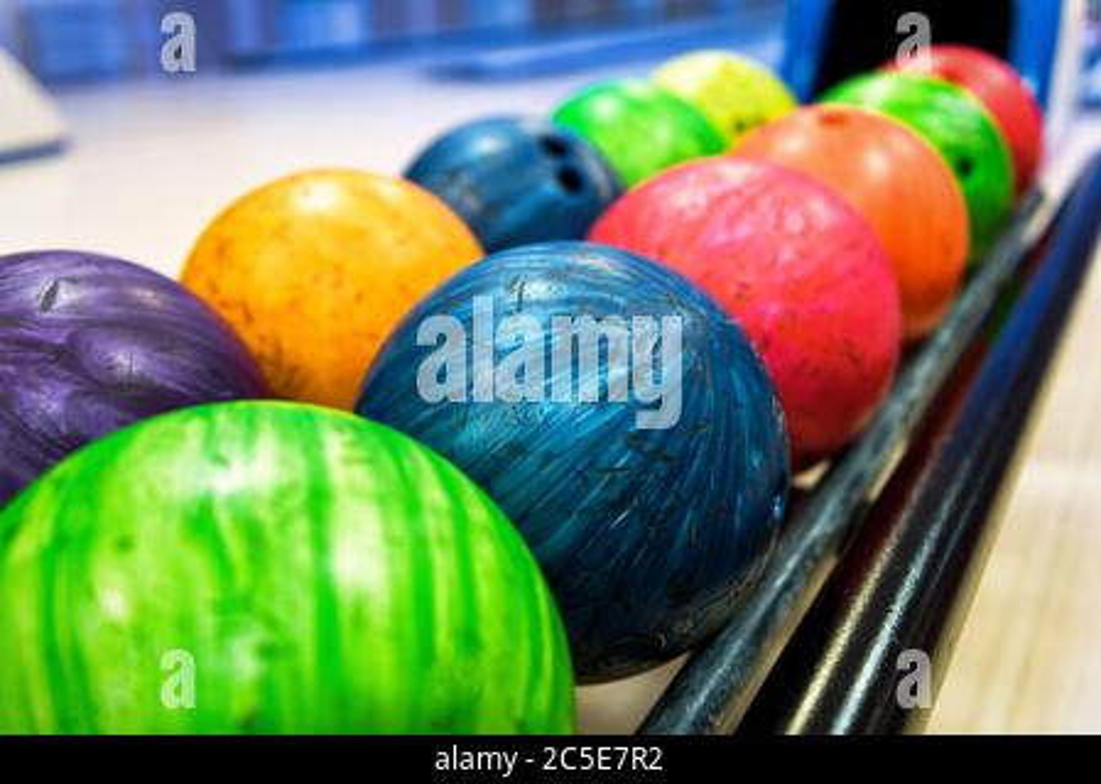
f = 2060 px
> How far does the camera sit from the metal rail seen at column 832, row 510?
1.44 metres.
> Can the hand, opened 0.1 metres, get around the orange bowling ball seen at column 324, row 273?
No.
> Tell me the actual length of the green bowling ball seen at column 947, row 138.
0.18 metres.
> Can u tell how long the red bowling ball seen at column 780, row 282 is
0.22 metres.
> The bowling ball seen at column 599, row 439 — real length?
0.24 metres.
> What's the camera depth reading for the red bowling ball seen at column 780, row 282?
1.42 metres.
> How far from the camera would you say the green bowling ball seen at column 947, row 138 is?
1.96 metres.
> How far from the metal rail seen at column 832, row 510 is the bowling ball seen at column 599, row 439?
0.33 metres.
